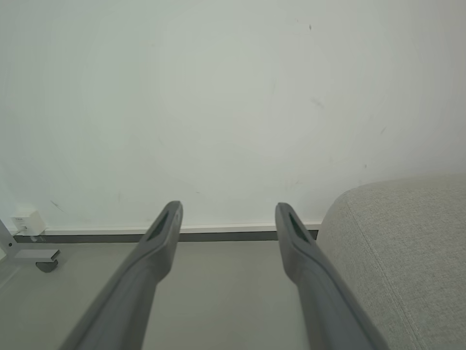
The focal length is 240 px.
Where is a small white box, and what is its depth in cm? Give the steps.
Position in the image: (28, 221)
Endpoints: (23, 211), (35, 235)
Apparent span = √((35 - 23)² + (235 - 211)²) = 27 px
Physical span ≈ 9.9 cm
Depth = focal length × physical span / apparent span = 240 × 9.9 / 27 = 88.0 cm
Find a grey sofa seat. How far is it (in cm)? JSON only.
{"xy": [429, 241], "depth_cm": 27.3}
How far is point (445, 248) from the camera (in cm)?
25.8
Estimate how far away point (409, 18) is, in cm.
46.0
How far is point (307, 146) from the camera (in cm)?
62.8
